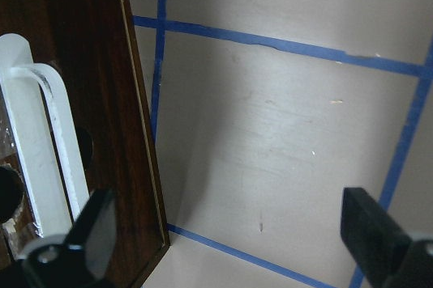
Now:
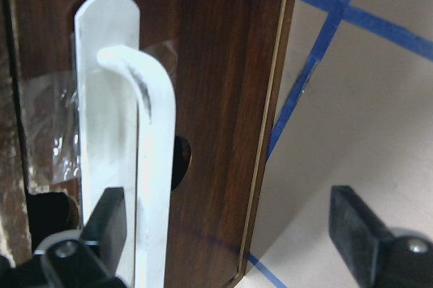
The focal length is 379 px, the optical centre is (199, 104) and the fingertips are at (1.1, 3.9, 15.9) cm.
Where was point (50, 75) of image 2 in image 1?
out of view
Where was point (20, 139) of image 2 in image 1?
out of view
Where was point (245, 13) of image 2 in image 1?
[100, 39]
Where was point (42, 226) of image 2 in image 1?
out of view
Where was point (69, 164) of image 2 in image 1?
[7, 144]
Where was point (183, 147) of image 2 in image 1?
[85, 136]
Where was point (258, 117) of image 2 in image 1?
[135, 111]
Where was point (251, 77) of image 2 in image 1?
[120, 81]
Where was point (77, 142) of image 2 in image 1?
[9, 128]
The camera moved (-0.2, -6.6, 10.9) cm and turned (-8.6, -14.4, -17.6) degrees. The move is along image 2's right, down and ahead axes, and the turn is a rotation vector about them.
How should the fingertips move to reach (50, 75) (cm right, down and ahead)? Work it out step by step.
Match in image 1: out of view, so can't triangulate
Estimated depth ≈ 13.9 cm
Right of the camera = (x − centre x) × depth ÷ focal length = (50 − 199) × 13.9 ÷ 379 = -5.5 cm
Down from the camera = (y − centre y) × depth ÷ focal length = (75 − 104) × 13.9 ÷ 379 = -1.1 cm
Offset = (right, down, depth) − fingertips = (-5.5, -1.1, 13.9) − (1.1, 3.9, 15.9) = (-6.6, -5.0, -2.0) cm
Between the fingers? no
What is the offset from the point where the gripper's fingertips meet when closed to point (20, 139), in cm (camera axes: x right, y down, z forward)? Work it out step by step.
Match in image 1: out of view, so can't triangulate
Estimated depth ≈ 13.9 cm
Right of the camera = (x − centre x) × depth ÷ focal length = (20 − 199) × 13.9 ÷ 379 = -6.6 cm
Down from the camera = (y − centre y) × depth ÷ focal length = (139 − 104) × 13.9 ÷ 379 = 1.3 cm
Offset = (right, down, depth) − fingertips = (-6.6, 1.3, 13.9) − (1.1, 3.9, 15.9) = (-7.7, -2.6, -2.0) cm
Between the fingers? no
